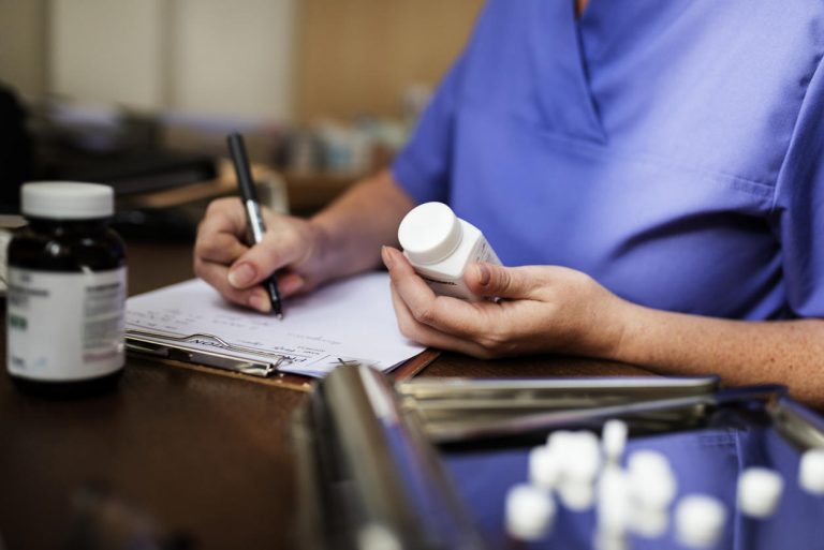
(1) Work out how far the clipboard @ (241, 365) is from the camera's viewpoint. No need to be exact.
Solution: 755 millimeters
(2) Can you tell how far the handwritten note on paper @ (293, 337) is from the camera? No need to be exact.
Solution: 822 millimeters
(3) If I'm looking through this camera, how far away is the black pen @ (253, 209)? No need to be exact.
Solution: 924 millimeters
